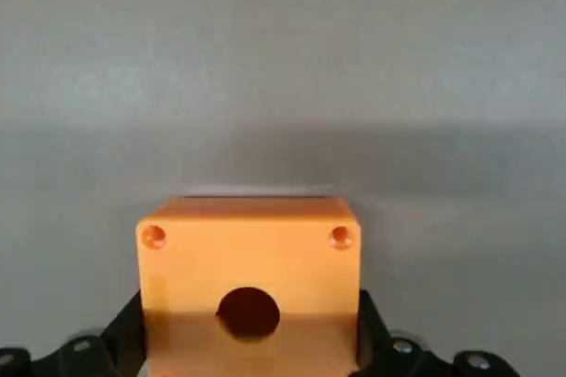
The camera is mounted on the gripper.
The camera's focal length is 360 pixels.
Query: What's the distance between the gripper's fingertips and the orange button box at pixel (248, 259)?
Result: 4.2 cm in a straight line.
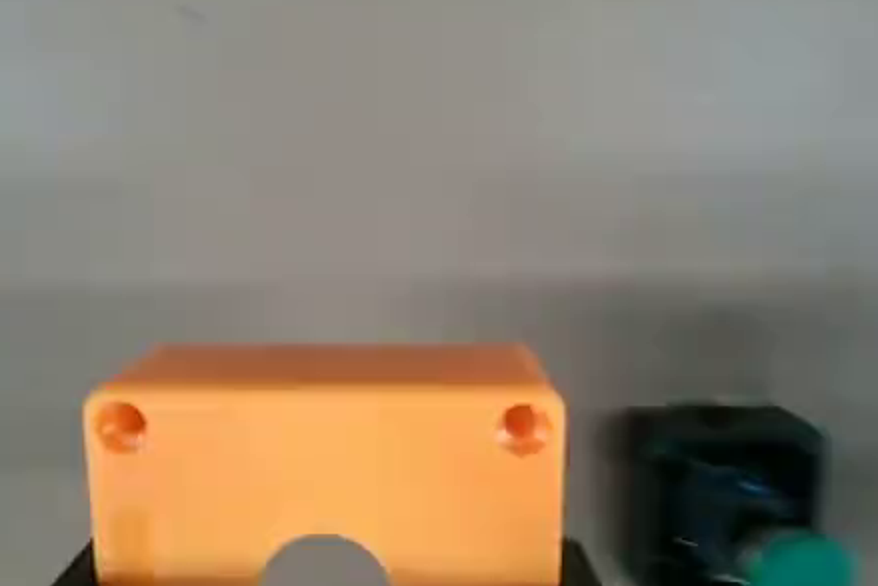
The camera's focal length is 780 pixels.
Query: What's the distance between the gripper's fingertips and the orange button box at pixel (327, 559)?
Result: 19.7 cm in a straight line.
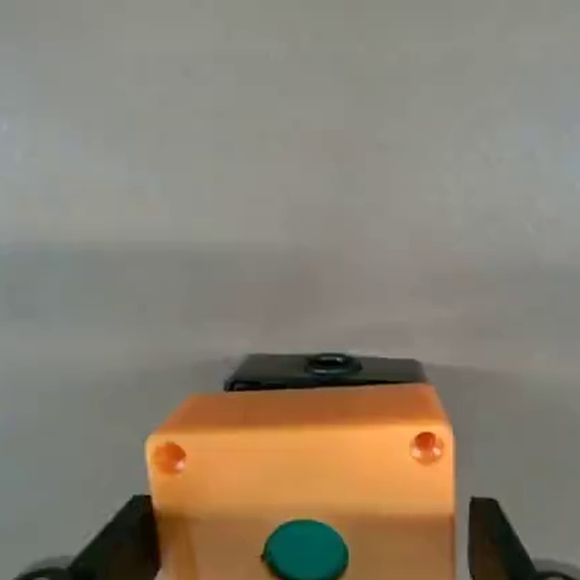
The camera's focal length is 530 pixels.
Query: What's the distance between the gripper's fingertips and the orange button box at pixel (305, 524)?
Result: 2.5 cm in a straight line.
